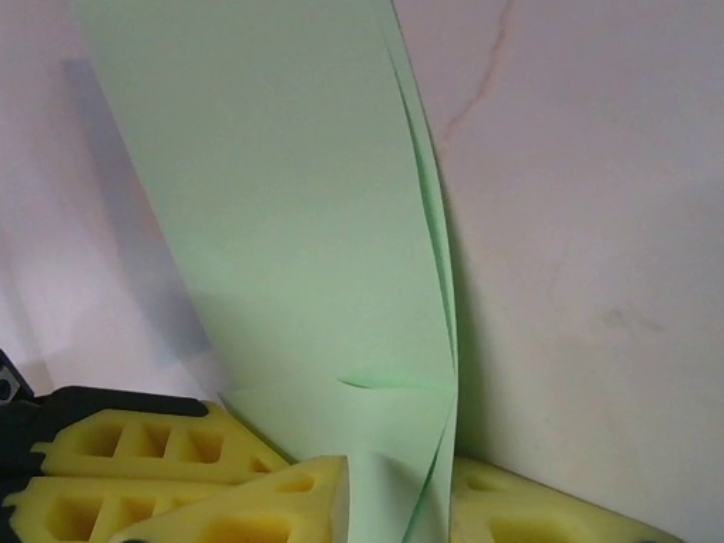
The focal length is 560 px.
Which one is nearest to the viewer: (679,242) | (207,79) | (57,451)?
(679,242)

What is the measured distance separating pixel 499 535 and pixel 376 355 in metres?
0.036

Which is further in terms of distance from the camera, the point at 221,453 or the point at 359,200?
the point at 221,453

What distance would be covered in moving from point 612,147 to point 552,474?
0.045m

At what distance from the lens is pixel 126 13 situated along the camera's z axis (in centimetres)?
12.8

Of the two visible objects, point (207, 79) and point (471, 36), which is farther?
point (207, 79)

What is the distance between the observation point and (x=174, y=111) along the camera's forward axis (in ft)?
0.411

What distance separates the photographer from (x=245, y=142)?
0.107m

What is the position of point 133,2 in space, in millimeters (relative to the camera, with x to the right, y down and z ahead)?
(-49, -58, 123)

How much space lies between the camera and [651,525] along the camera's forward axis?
0.064 metres

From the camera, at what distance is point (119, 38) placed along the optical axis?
135mm

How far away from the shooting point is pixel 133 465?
0.429ft

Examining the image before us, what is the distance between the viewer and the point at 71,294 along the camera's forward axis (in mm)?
359

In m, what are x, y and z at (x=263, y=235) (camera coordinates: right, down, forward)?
(-0.020, -0.007, 0.113)

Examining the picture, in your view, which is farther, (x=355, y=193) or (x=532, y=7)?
(x=355, y=193)

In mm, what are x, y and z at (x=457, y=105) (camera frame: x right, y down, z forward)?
(12, -21, 69)

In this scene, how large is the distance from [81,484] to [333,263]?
8.0 cm

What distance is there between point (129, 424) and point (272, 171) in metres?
0.081

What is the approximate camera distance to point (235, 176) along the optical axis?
114mm

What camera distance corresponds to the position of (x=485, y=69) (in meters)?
0.065

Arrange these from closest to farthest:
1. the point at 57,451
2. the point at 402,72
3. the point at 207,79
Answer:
the point at 402,72, the point at 207,79, the point at 57,451
